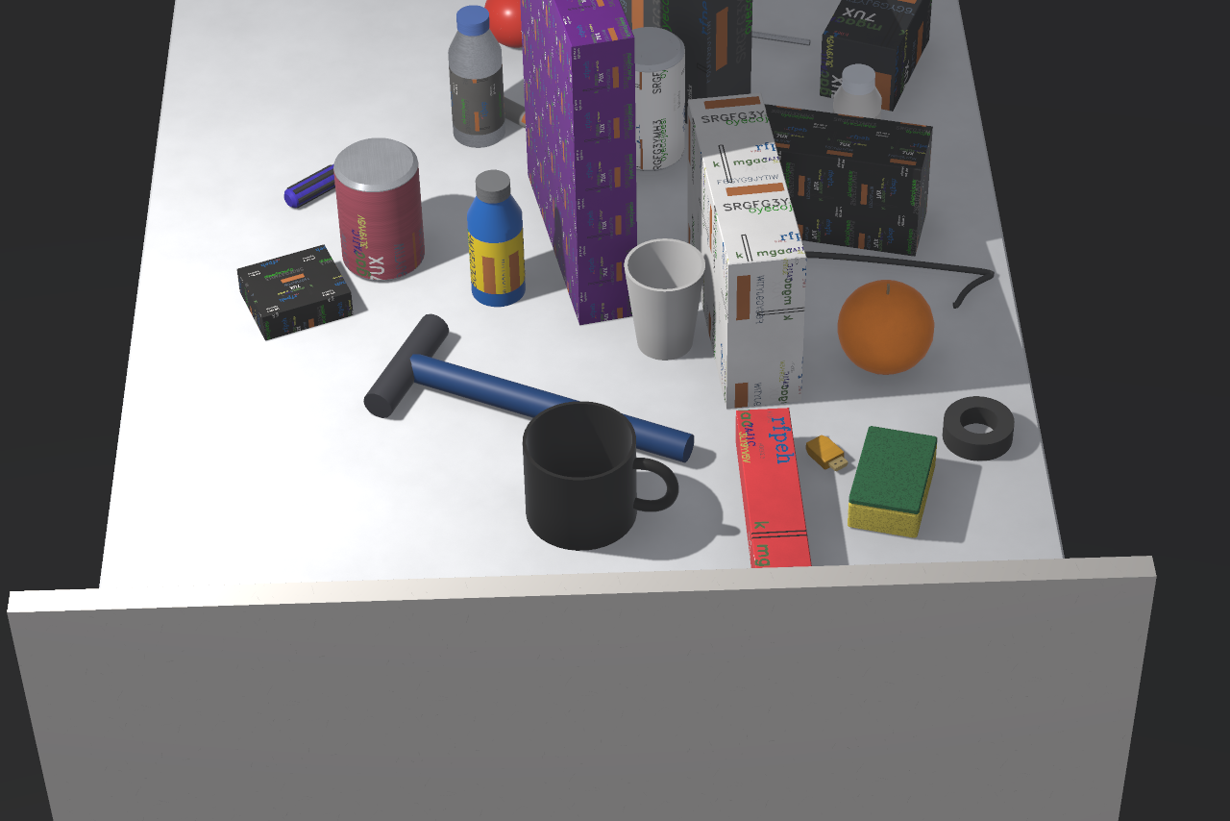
At what distance from the camera does the bottle at pixel (496, 241) appear in feet? Answer in JSON.
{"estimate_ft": 8.6}
Tell me by how much the box at pixel (875, 43) is farther from the camera than the spot at pixel (1020, 740). Report lengths in feet. Answer in JSON.
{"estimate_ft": 2.0}
Guess how far the can at pixel (659, 98) is from the lens. Report lengths in feet. Answer in JSON.
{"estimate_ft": 9.0}
For the spot at pixel (466, 229) and the spot at pixel (761, 794), which is farther from the camera? Answer in JSON.
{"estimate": "spot at pixel (466, 229)"}
How far into the scene is the spot at pixel (993, 440), counting from the camera in feet? Answer in JSON.
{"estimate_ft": 8.2}
